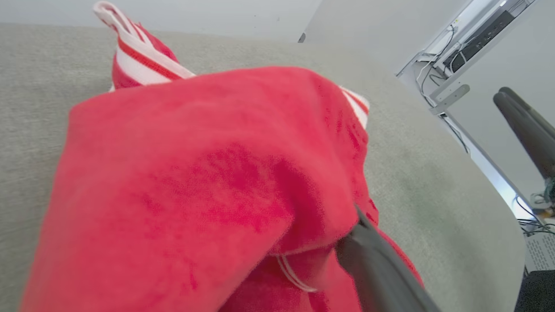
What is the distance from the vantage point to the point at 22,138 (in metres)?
0.171

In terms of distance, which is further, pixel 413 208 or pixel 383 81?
pixel 383 81

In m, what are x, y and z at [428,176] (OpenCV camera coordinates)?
(0.196, 0.026, 0.369)

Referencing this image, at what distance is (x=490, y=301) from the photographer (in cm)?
30.4

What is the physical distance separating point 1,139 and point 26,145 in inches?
0.58

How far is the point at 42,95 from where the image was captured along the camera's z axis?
0.643 ft

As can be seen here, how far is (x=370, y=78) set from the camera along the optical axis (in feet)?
1.565

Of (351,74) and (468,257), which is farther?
(351,74)

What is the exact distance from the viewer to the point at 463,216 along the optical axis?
0.358m

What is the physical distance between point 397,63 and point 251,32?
636 millimetres

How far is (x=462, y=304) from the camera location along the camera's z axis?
10.84 inches

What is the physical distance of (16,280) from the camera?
0.428 feet

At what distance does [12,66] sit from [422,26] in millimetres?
959

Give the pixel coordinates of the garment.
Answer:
(191, 190)

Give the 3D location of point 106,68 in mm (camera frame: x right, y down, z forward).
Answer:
(-151, -77, 237)

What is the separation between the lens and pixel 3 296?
0.125 metres

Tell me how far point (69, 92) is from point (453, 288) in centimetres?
38.5

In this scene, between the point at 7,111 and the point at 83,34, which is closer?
the point at 7,111
